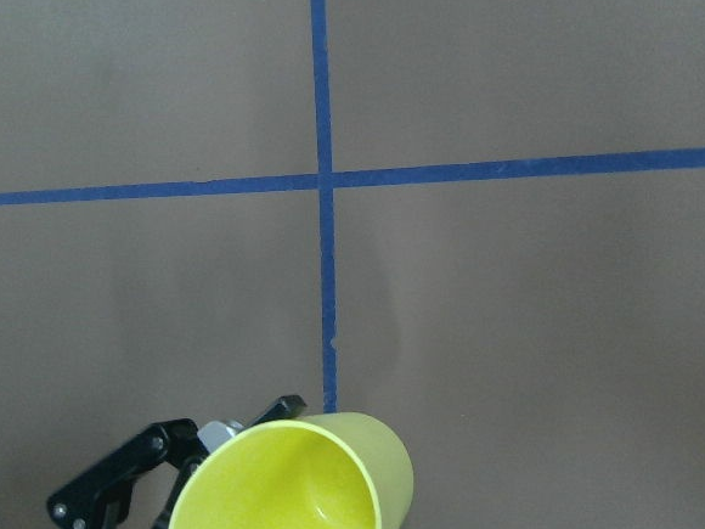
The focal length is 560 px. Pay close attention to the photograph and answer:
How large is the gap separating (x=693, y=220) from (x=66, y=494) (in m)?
0.322

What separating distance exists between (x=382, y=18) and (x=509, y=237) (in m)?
0.152

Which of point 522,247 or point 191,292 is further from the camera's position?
point 191,292

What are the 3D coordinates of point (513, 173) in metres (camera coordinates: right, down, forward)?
(0.090, -0.051, 0.312)

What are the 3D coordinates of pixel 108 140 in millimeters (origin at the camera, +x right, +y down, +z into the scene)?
(-184, -94, 425)

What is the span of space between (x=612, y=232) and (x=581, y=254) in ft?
0.063

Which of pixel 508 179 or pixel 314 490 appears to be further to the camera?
pixel 508 179

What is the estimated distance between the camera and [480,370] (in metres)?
0.328

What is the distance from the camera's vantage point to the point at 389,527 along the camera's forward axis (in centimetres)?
18.3

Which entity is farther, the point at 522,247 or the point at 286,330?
the point at 286,330

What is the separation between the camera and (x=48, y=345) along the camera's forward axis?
46.6 cm

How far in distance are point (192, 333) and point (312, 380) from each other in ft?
0.326

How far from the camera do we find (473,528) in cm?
33.7

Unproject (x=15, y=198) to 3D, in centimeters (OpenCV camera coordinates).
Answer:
(-28.0, -5.5, 46.8)

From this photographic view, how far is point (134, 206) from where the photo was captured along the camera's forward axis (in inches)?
16.53

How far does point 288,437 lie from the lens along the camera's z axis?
21.6 centimetres

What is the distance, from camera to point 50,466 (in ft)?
1.555

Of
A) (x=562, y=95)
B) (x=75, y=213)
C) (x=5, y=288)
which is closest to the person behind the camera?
(x=562, y=95)

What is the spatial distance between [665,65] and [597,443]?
20.3 centimetres

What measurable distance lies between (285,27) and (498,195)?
0.176 metres

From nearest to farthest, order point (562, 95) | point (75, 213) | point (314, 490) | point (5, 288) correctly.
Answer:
point (314, 490) < point (562, 95) < point (75, 213) < point (5, 288)

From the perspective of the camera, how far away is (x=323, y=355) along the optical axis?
0.368 meters

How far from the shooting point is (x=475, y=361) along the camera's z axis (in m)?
0.329
